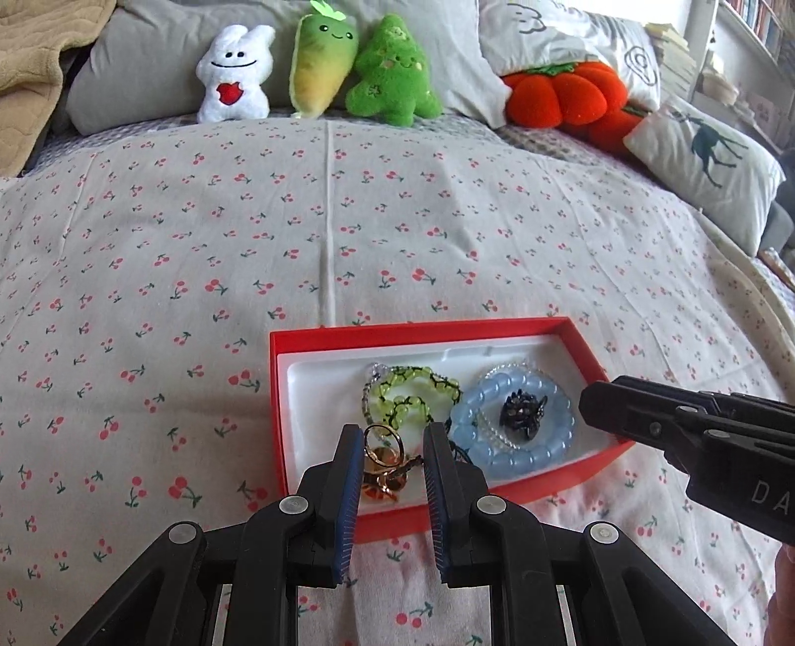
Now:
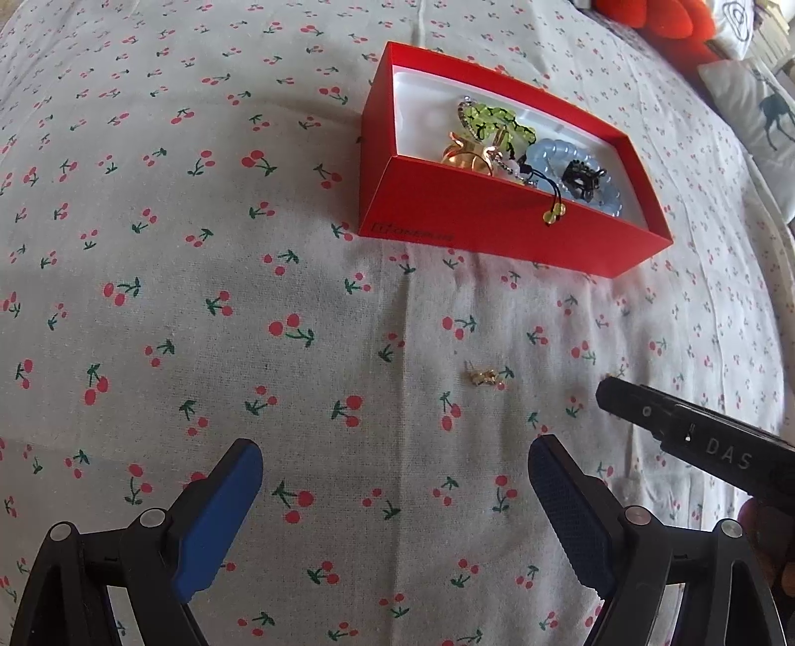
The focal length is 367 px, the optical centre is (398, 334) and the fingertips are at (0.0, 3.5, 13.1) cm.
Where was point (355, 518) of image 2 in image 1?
out of view
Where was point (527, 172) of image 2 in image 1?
[452, 449]
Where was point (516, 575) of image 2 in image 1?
out of view
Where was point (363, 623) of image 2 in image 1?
out of view
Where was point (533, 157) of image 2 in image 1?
[459, 420]
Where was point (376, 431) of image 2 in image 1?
out of view
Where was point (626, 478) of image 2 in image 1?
out of view
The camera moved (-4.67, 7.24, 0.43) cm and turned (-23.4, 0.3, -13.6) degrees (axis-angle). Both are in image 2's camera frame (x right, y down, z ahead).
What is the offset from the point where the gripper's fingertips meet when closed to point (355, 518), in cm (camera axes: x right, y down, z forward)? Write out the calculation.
In image 1: out of view, so can't triangulate
Depth by eye ≈ 12.9 cm
Right of the camera ≈ -1.7 cm
Down from the camera ≈ 7.1 cm
From the fingertips = (right, down, depth) - fingertips = (-1.7, 7.1, 12.9) - (0.0, 3.5, 13.1) = (-1.7, 3.6, -0.2) cm
Is that point where the fingertips would close? no
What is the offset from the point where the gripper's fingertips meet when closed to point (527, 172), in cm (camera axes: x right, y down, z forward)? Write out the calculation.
In image 1: (452, 449)
Lens distortion: too large to triangulate
Depth by eye ≈ 16.4 cm
Right of the camera ≈ 6.6 cm
Down from the camera ≈ -8.2 cm
From the fingertips = (right, down, depth) - fingertips = (6.6, -8.2, 16.4) - (0.0, 3.5, 13.1) = (6.6, -11.7, 3.3) cm
Is that point where the fingertips would close? no
